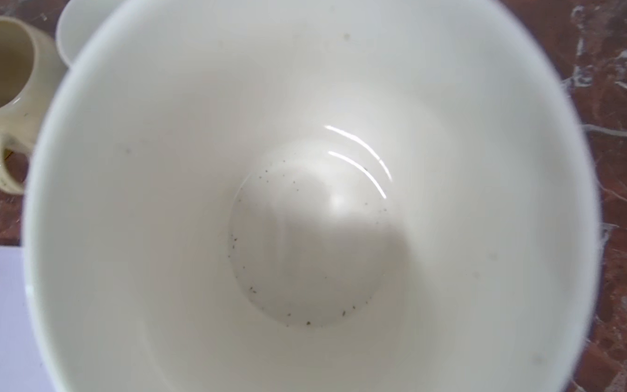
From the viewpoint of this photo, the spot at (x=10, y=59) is 29 centimeters away.
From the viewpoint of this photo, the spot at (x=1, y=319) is 28 centimeters away.
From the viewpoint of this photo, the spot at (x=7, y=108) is 24 centimeters away.
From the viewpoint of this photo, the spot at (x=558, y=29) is 36 centimeters away.
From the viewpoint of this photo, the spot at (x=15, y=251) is 29 centimeters away.
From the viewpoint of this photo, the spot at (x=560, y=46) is 36 centimeters away.
